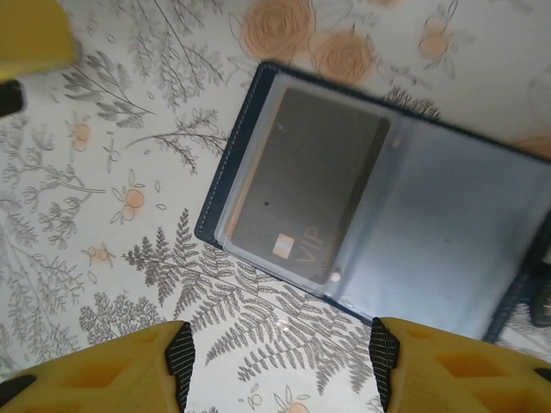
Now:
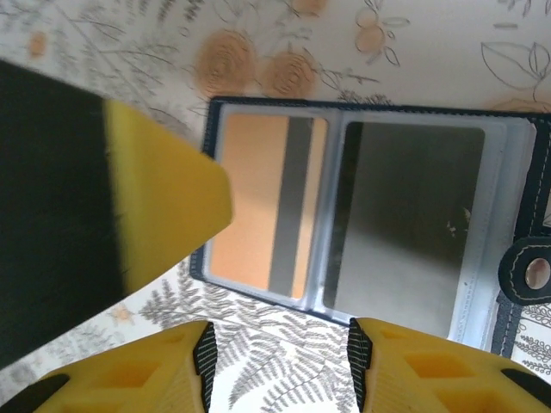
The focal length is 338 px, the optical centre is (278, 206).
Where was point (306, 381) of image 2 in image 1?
[292, 349]
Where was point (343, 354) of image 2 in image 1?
[335, 330]
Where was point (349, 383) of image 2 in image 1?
[334, 355]
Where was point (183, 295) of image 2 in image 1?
[178, 247]
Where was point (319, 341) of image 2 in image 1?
[314, 314]
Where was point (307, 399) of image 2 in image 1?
[289, 365]
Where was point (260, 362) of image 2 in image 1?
[248, 325]
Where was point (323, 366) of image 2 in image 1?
[312, 338]
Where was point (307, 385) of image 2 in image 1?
[292, 352]
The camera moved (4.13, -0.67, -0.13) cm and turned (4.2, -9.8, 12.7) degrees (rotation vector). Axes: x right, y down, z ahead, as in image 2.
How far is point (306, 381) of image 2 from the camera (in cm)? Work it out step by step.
Match in image 1: (292, 349)
Lens distortion: small
Without the rotation = (292, 349) rotated by (-4.2, 9.8, -12.7) degrees = (388, 370)
Shift in x = 388 - 306 = 82 px
Pixels from centre = 388 - 278 = 110 px
Depth = (focal length · move right - pixels from centre · move ahead) / shift = (338 · 4.13 - 110 · (-0.13)) / 82 = (1395.94 - (-14.3)) / 82 = 1410.24 / 82 = 17.2 cm
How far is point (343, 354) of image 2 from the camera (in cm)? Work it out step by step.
Match in image 1: (335, 330)
Lens distortion: small
Without the rotation = (335, 330) rotated by (-4.2, 9.8, -12.7) degrees = (431, 343)
Shift in x = 431 - 343 = 88 px
Pixels from centre = 431 - 278 = 153 px
Depth = (focal length · move right - pixels from centre · move ahead) / shift = (338 · 4.13 - 153 · (-0.13)) / 88 = (1395.94 - (-19.89)) / 88 = 1415.83 / 88 = 16.1 cm
